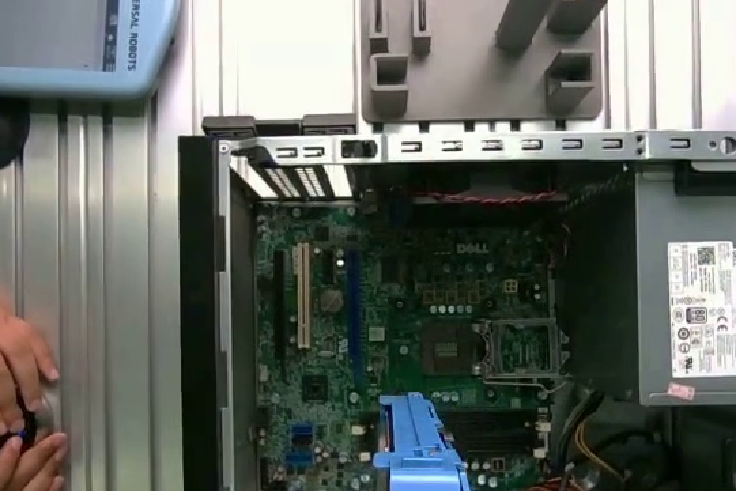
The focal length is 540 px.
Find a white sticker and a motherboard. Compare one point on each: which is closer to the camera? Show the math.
White sticker: at (708, 294), depth ≈ 30.5 cm
Motherboard: at (377, 308), depth ≈ 44.9 cm
Depths: 30.5 < 44.9
Closer to the camera: white sticker
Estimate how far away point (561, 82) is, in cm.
42.3
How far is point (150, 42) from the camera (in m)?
0.43
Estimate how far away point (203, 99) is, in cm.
46.6
